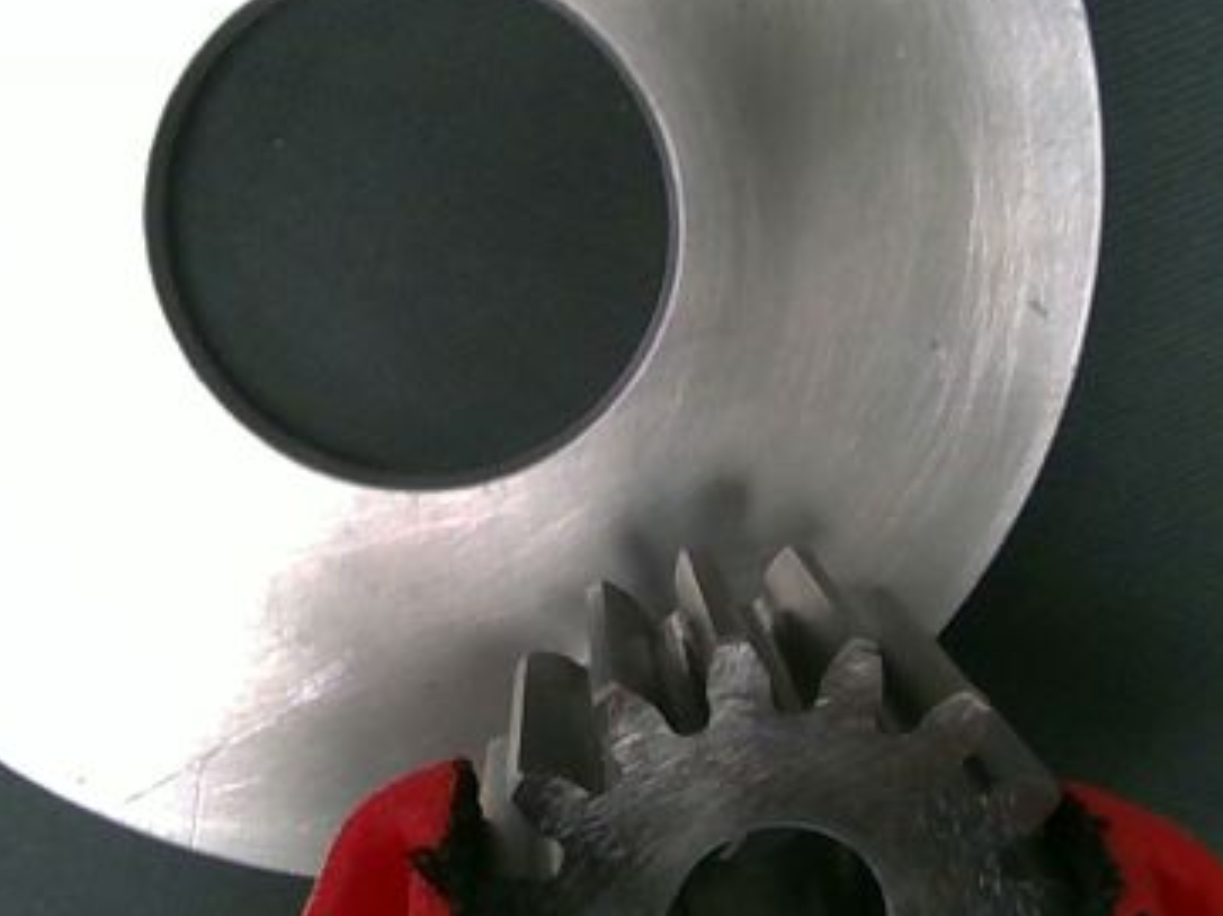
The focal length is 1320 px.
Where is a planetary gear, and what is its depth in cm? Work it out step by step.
Pixel: (765, 914)
Opposite edges: (509, 876), (1033, 867)
Span in pixels = √((1033 − 509)² + (876 − 867)²) = 524 px
Actual span ≈ 3.5 cm
Distance = focal length × actual span ÷ span in pixels = 1320 × 3.5 ÷ 524 = 8.8 cm
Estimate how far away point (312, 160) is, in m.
0.123
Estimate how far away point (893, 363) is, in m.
0.128
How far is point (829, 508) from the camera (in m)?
0.131
